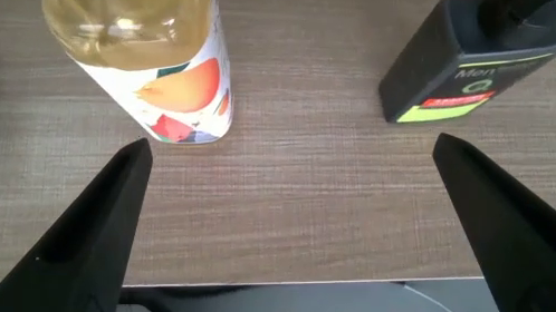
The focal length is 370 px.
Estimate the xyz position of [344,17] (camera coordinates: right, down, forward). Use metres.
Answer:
(0.054, -0.113, 0.300)

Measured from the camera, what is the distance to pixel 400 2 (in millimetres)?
307

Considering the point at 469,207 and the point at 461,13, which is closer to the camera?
the point at 469,207

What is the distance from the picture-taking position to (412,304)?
0.95m

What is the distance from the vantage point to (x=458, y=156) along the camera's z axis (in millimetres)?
108

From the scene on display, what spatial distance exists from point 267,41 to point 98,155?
0.505 ft

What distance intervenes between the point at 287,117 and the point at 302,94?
22 millimetres

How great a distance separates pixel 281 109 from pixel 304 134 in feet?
0.08

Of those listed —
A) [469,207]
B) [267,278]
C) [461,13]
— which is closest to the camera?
[469,207]

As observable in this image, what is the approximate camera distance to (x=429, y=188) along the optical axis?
0.26 metres

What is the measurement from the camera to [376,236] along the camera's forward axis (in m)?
0.25

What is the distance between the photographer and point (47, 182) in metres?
0.25

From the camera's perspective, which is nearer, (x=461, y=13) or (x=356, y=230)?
(x=461, y=13)

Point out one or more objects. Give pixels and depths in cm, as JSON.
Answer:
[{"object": "juice bottle", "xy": [147, 50], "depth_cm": 13.4}]

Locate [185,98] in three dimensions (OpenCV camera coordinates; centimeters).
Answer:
(-4.5, -2.8, 17.5)

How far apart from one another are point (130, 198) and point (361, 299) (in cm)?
96.5

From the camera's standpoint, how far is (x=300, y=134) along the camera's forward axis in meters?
0.27

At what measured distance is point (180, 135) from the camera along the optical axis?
23.1cm
